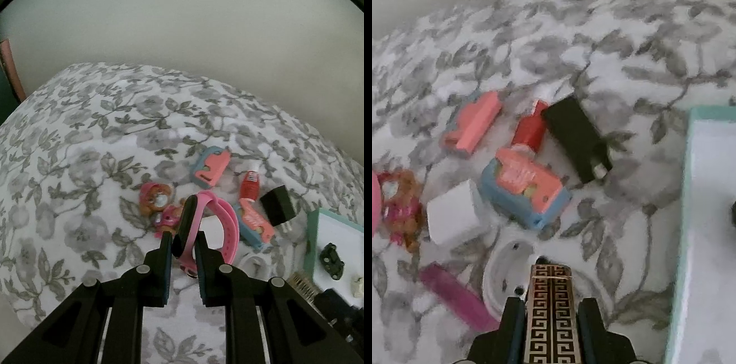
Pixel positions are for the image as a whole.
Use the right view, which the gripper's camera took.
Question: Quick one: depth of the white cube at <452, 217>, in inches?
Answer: 9.2 in

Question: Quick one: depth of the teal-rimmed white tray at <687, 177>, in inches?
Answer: 7.1 in

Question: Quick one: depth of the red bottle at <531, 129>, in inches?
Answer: 10.0 in

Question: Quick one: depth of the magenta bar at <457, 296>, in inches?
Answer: 8.8 in

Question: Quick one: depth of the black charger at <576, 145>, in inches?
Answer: 8.2 in

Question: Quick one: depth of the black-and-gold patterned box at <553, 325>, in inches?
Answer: 4.0 in

